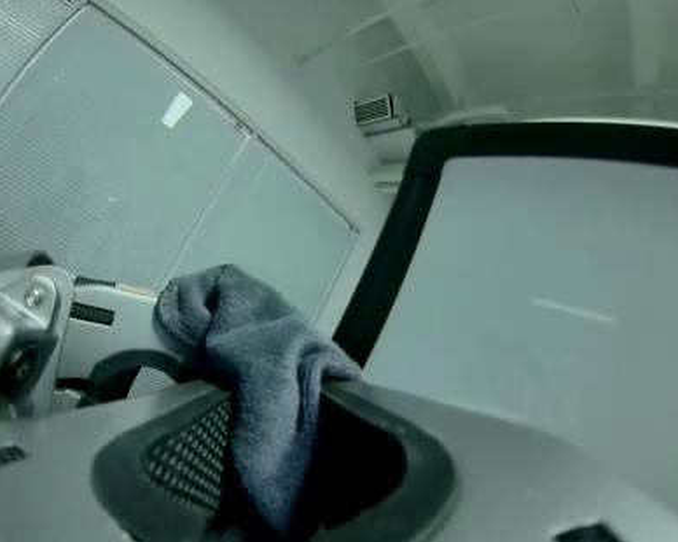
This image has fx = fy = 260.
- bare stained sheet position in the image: Not in view
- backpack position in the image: No backpack in view
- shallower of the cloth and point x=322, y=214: The cloth
